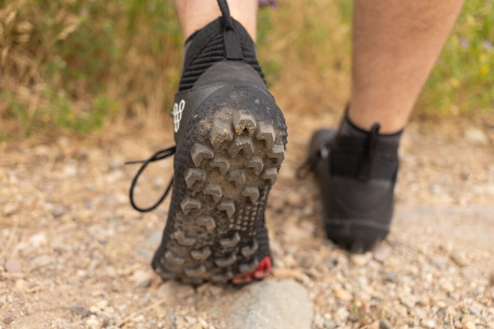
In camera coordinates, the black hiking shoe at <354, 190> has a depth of 0.68 meters.
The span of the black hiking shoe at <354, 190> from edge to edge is 0.09 meters.
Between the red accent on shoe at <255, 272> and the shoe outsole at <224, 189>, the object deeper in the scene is the red accent on shoe.
